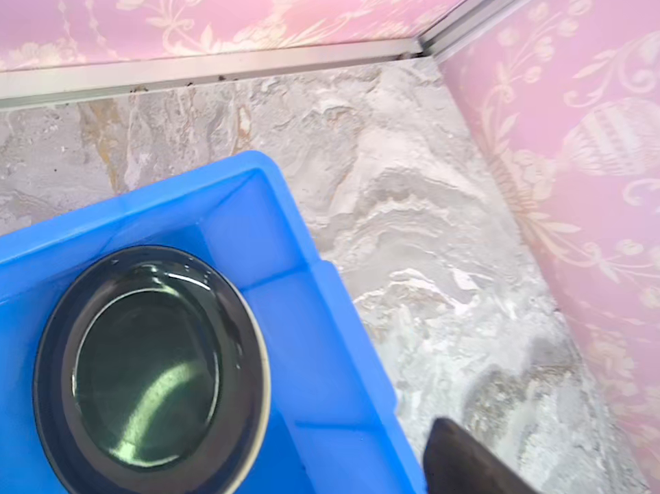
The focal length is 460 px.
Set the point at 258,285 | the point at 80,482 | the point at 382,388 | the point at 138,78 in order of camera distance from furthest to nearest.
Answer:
the point at 138,78, the point at 258,285, the point at 382,388, the point at 80,482

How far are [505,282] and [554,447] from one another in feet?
0.498

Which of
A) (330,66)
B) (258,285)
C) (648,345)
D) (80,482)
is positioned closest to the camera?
(80,482)

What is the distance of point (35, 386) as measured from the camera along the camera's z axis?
22.5 cm

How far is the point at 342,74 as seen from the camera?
0.517m

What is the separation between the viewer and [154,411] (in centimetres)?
28.1

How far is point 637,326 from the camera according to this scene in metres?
0.662

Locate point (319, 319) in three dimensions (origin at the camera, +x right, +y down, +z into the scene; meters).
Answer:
(-0.010, 0.040, 0.299)

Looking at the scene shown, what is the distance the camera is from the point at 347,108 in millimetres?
508

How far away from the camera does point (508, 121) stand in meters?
0.674

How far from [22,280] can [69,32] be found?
180mm

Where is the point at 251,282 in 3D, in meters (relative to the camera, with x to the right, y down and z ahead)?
(-0.057, 0.023, 0.327)

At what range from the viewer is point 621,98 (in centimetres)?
59.7

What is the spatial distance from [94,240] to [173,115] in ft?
0.554

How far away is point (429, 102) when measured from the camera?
60.8 cm

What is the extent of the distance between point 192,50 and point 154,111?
0.085m

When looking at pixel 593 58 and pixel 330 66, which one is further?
pixel 593 58

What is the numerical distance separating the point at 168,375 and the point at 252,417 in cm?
6.1

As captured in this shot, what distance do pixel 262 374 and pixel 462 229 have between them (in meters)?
0.324

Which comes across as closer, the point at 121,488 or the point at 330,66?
the point at 121,488

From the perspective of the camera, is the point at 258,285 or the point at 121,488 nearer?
the point at 121,488

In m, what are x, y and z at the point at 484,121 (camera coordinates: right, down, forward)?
(0.198, -0.164, 0.691)

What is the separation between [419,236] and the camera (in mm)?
523
